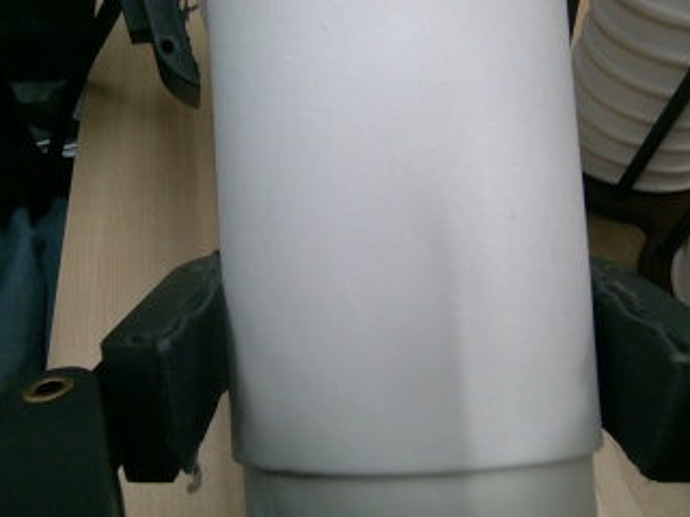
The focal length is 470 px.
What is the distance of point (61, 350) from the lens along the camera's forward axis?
0.233 metres

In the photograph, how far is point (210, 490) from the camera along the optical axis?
0.192 m

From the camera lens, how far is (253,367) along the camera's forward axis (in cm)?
7.6

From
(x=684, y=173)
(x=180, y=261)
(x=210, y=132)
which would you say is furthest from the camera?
(x=210, y=132)

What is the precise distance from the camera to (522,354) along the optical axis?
0.069 metres

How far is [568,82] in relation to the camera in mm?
80

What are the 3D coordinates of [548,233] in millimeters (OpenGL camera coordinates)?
(32, 4, -72)

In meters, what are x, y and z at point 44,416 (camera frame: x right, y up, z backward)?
(-0.037, -0.020, -0.059)

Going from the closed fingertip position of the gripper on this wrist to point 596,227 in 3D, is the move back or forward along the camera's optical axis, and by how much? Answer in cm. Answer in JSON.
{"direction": "forward", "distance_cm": 12.6}

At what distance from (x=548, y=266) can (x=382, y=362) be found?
0.098ft

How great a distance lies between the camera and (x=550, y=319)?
7.1 cm

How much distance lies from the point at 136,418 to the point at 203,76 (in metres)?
0.324

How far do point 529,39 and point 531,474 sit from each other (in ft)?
0.218

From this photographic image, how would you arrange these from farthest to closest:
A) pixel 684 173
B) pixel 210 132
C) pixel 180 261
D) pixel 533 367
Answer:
pixel 210 132
pixel 180 261
pixel 684 173
pixel 533 367

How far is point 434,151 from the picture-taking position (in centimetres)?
6.8

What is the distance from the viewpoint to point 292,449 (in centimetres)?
7.0

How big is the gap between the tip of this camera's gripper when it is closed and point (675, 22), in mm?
151

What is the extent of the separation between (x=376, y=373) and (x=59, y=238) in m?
0.312

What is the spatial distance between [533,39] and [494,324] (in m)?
0.046

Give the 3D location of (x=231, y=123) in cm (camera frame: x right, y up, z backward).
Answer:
(-1.9, 2.3, -7.9)

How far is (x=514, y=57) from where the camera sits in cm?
7.2

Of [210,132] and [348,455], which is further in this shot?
[210,132]

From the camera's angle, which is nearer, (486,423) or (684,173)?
(486,423)

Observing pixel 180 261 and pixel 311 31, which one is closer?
pixel 311 31

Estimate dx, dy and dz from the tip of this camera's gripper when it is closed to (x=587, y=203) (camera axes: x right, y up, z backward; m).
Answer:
(0.114, 0.035, -0.127)

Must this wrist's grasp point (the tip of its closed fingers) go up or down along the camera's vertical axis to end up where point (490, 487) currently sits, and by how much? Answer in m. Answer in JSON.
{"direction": "down", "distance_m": 0.026}
